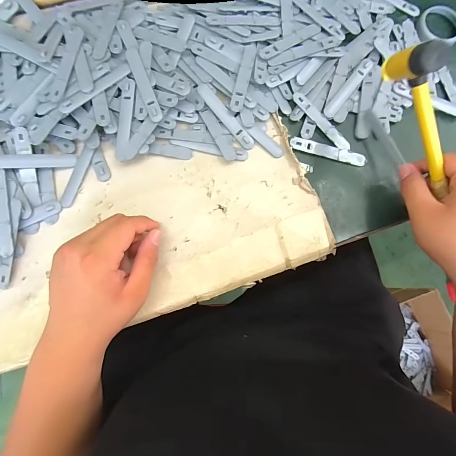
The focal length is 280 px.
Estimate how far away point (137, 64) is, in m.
0.324
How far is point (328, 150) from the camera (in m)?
0.342
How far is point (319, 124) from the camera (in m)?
0.345
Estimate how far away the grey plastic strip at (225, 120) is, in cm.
34.0
